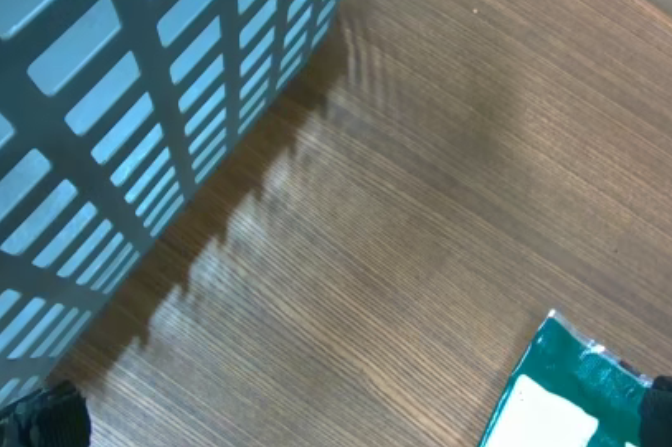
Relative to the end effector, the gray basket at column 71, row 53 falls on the left.
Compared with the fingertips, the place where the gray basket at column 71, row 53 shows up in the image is higher.
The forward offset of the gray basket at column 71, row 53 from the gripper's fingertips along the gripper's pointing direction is 5.8 centimeters.
